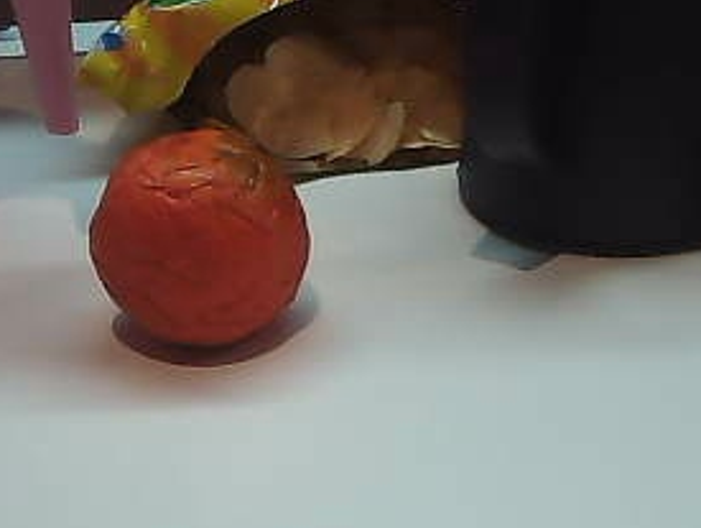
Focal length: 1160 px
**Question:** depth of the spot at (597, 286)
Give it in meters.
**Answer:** 0.431

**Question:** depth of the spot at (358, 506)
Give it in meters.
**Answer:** 0.326

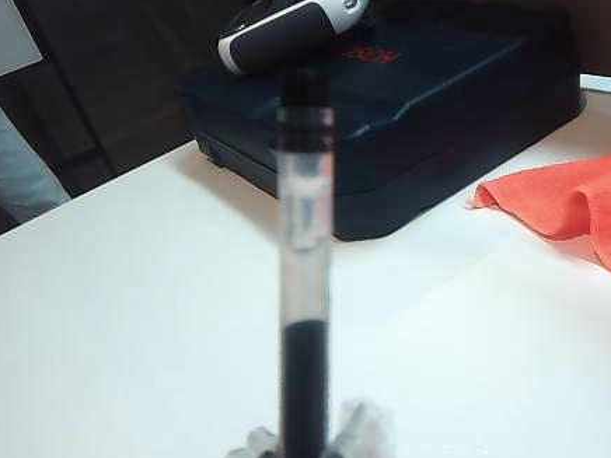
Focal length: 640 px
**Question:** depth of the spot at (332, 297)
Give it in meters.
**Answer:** 0.448

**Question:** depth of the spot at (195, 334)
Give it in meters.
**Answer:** 0.468

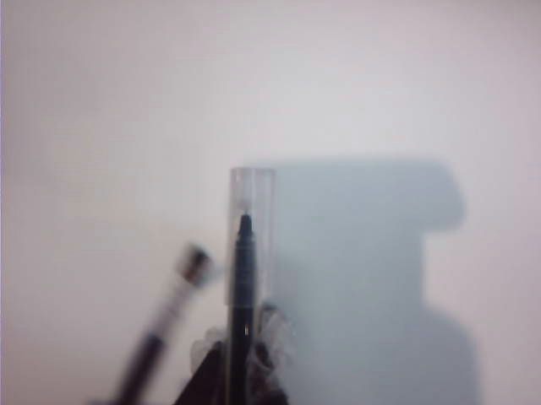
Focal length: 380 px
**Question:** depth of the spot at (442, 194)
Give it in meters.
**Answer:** 0.134

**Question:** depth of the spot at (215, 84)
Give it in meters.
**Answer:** 0.152

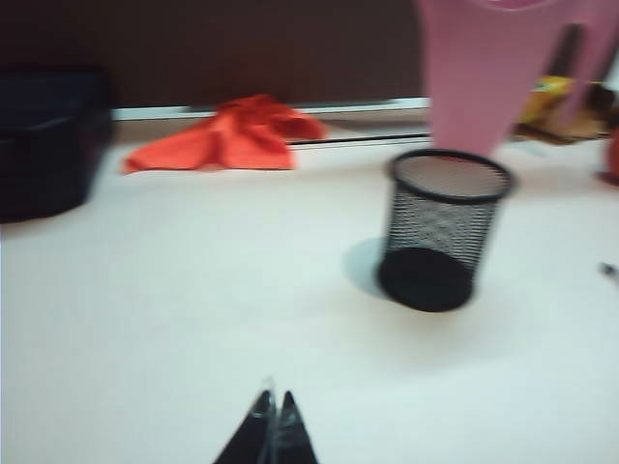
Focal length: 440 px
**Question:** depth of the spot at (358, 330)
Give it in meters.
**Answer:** 0.313

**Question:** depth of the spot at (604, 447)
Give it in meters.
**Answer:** 0.243

